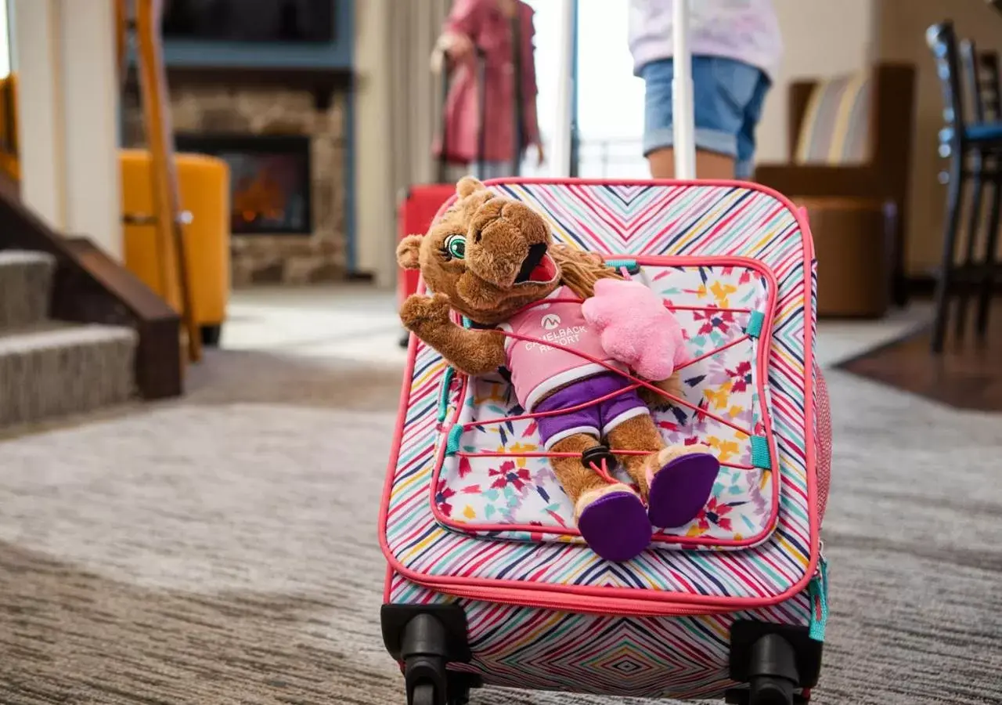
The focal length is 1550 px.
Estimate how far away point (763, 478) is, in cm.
133.6
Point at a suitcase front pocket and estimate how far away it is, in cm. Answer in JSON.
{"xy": [701, 410], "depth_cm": 137.7}
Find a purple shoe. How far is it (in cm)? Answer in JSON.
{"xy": [616, 526], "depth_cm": 125.5}
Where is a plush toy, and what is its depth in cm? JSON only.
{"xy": [556, 378], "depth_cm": 135.1}
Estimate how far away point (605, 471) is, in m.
1.319
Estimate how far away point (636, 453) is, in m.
1.326
